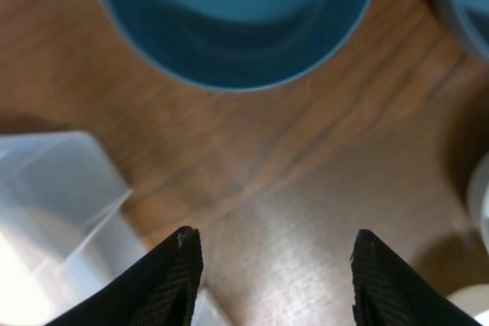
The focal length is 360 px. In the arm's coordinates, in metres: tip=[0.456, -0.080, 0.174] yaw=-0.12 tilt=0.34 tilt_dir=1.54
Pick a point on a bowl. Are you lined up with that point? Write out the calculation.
Bowl: pixel (235, 4)
Spot straight below the gripper: (280, 150)
Offset right in the picture ~ -0.034 m
Offset up in the picture ~ 0.110 m
Picture right, in the arm's axes = (cos(yaw), sin(yaw)) = (cos(-0.12), sin(-0.12)) = (0.993, -0.120)
Picture up, in the arm's axes = (-sin(yaw), cos(yaw)) = (0.120, 0.993)
Move = offset right * picture right + offset up * picture up = -0.034 * (0.993, -0.120) + 0.110 * (0.120, 0.993) = (-0.021, 0.113) m
New position = tip + move = (0.456, -0.080) + (-0.021, 0.113) = (0.435, 0.033) m
Length of the move = sqrt((-0.021)**2 + 0.113**2) = 0.115 m
Lined up (within 0.02 m)? 0.115 >= 0.02, so no
